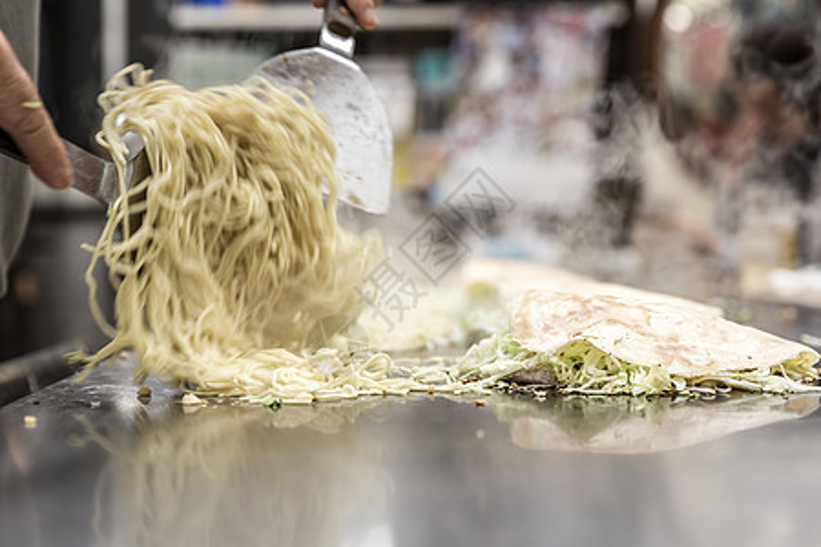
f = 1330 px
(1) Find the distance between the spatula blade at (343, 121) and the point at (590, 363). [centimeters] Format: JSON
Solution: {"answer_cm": 24.5}
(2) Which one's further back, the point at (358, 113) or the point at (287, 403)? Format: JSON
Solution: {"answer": "point at (358, 113)"}
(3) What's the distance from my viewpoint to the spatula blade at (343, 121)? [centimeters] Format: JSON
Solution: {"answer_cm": 92.6}
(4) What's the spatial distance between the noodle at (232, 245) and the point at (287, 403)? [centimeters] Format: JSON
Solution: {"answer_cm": 12.1}
